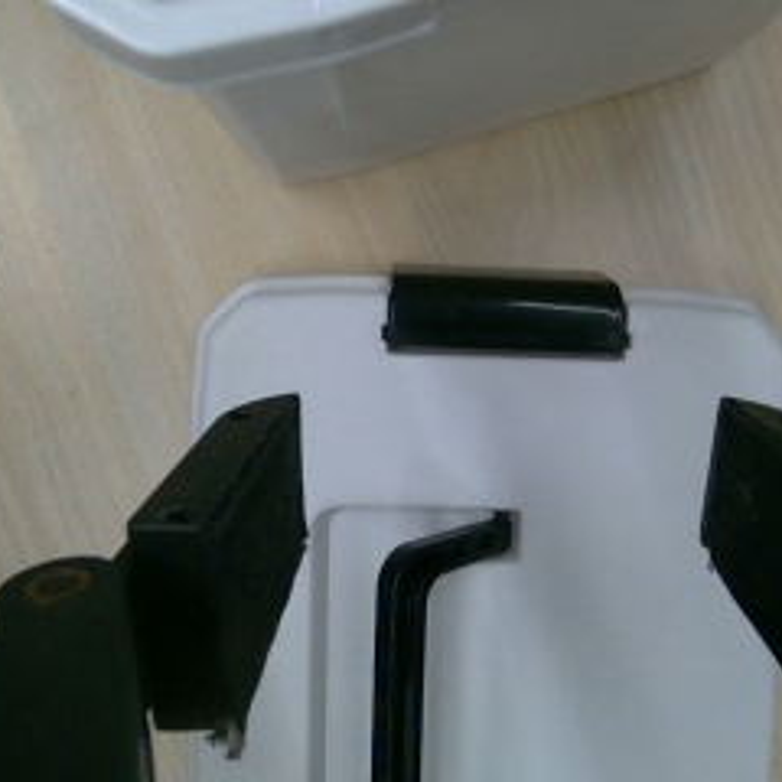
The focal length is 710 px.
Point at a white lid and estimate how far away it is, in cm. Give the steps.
Pixel: (193, 40)
Edges: (83, 42), (399, 42)
Span in the image = 399 - 83 = 316 px
Actual span ~ 4.3 cm
Distance = focal length * actual span / span in the image = 710 * 4.3 / 316 = 9.7 cm
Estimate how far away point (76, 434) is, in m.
0.221
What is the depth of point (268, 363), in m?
0.197
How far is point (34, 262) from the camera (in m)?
0.217
